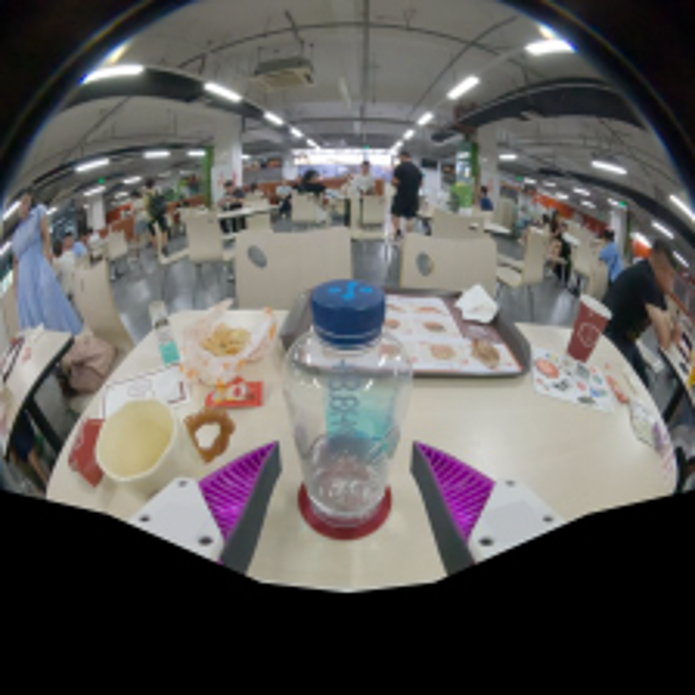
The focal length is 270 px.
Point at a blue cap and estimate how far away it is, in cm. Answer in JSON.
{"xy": [345, 311], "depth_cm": 9.5}
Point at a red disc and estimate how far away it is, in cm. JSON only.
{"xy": [373, 522], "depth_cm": 20.9}
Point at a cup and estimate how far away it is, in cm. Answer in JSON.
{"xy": [144, 445], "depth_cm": 19.2}
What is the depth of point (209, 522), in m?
0.064
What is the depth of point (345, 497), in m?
0.152
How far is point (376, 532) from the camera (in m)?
0.203
